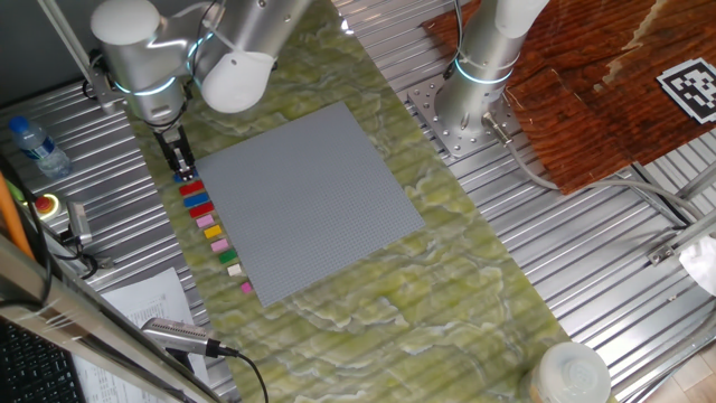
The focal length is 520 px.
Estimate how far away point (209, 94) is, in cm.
76.5
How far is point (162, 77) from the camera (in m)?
0.83
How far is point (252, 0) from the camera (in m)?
0.69
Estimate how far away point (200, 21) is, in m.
0.78
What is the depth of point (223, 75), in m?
0.75
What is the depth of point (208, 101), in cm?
77.8
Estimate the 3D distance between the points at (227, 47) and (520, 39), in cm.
57.4
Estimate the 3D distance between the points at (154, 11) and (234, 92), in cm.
15.8
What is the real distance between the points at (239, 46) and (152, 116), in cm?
26.3
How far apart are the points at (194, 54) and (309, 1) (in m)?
0.20
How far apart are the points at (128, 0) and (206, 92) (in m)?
0.16
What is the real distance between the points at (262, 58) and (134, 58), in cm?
19.8
